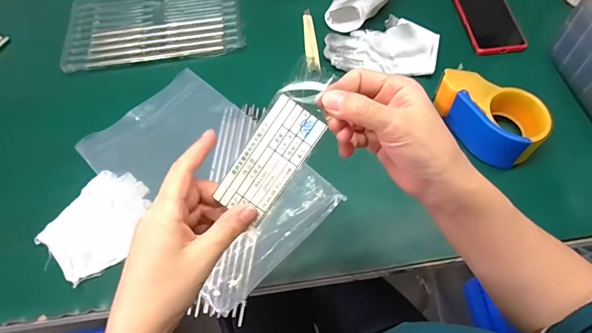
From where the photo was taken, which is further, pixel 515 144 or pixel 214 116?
pixel 214 116

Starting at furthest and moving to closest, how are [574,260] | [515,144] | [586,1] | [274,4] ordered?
[274,4]
[586,1]
[515,144]
[574,260]

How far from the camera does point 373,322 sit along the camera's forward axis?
1.833ft

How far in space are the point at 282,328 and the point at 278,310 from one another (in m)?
0.024

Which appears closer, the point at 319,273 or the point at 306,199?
the point at 306,199

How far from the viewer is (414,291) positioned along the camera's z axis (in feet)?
1.915

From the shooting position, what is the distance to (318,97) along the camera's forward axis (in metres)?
0.274

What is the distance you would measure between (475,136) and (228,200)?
335 millimetres

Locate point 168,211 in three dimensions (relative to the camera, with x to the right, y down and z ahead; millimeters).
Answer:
(-85, 30, 258)

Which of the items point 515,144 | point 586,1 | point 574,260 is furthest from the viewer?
point 586,1

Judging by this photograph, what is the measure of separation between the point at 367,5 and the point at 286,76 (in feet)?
0.531

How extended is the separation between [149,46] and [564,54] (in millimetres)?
612

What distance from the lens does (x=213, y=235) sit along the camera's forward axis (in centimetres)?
26.9

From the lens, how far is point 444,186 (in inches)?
10.99

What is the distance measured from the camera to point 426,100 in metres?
0.281

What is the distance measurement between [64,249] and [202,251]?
0.283 meters

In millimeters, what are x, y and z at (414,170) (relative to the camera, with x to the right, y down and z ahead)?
(87, 3, 280)

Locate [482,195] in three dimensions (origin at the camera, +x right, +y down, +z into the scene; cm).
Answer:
(13.7, 2.1, 27.8)

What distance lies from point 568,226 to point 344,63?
0.407 meters

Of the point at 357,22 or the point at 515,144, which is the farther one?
the point at 357,22

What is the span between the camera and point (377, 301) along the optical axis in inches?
22.61

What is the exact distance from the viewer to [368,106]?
0.261m

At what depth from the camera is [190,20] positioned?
0.634 m
